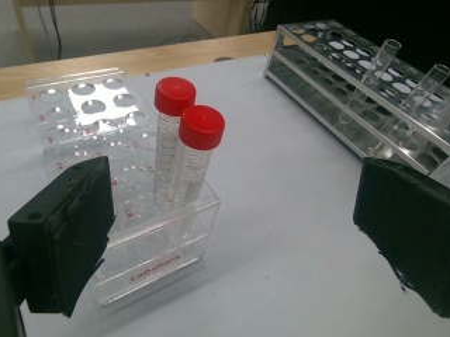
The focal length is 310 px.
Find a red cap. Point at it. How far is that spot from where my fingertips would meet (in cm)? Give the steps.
Where the fingertips would meet: at (229, 174), depth ≈ 11.2 cm
Red cap: at (175, 90), depth ≈ 15.4 cm
Forward = object depth - fingertip depth = 15.4 - 11.2 = 4.2 cm
Right of the fingertips ≈ -2.4 cm
Down from the fingertips ≈ -4.1 cm
Total distance = sqrt(forward^2 + right^2 + down^2) = sqrt(4.2^2 + (-2.4)^2 + (-4.1)^2) = 6.3 cm
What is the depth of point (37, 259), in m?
0.063
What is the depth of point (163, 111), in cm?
15.6
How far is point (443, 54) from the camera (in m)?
0.834
